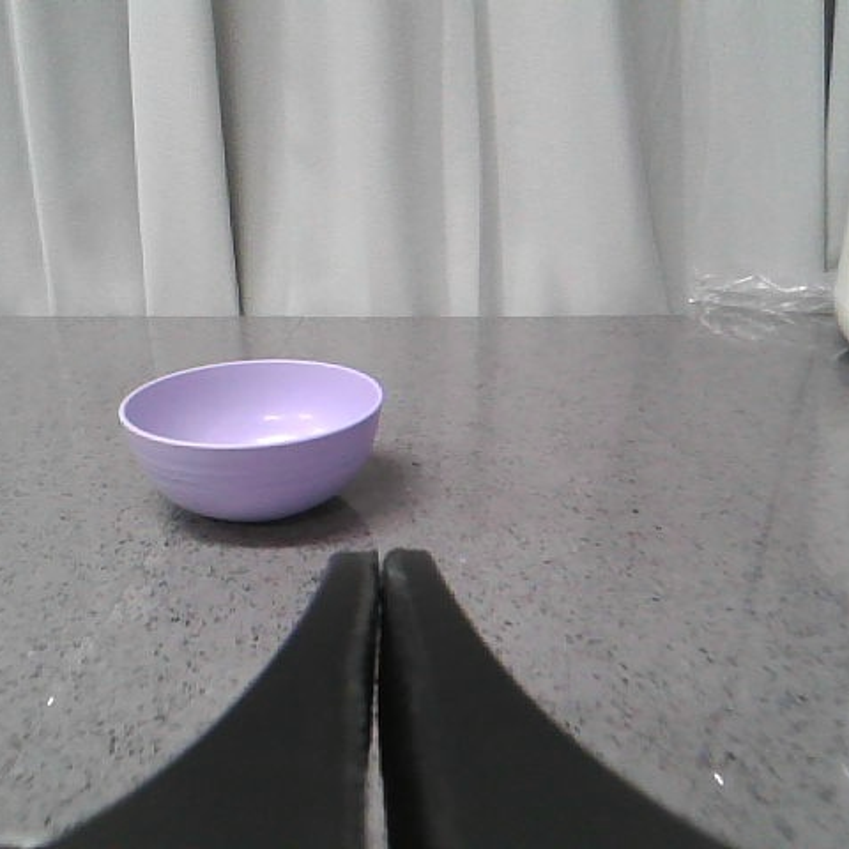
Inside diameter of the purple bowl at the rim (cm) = 12.6
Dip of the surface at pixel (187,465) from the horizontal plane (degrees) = 78
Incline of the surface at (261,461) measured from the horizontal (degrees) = 78
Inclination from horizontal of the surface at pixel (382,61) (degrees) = 88
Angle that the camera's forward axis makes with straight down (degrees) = 69
